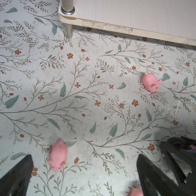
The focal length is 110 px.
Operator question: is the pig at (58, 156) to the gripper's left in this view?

yes

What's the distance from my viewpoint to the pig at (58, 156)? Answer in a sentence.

Seen from the camera, the pig at (58, 156) lies at a depth of 7.5 inches.

